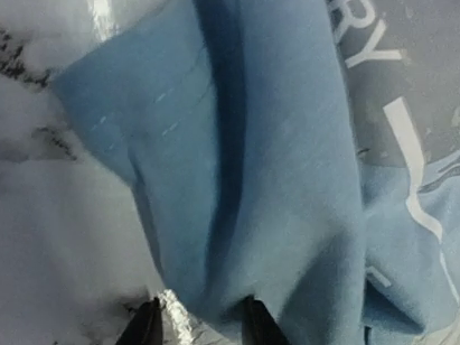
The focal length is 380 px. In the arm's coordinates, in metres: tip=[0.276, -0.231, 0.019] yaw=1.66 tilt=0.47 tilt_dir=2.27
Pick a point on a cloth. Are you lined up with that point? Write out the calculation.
Cloth: pixel (278, 128)
Where the gripper would land: (201, 316)
Error right in the image ≈ 0.008 m
Error up in the image ≈ 0.055 m
Image right, in the arm's axes = (cos(yaw), sin(yaw)) = (cos(1.66), sin(1.66)) = (-0.089, 0.996)
Image up, in the arm's axes = (-sin(yaw), cos(yaw)) = (-0.996, -0.089)
Move = error right × image right + error up × image up = 0.008 × (-0.089, 0.996) + 0.055 × (-0.996, -0.089) = (-0.055, 0.003) m
Goal = tip + move = (0.276, -0.231) + (-0.055, 0.003) = (0.221, -0.228) m
Length of the move = √((-0.055)² + 0.003²) = 0.055 m
Lined up (within 0.02 m)? 0.055 ≥ 0.02, so no
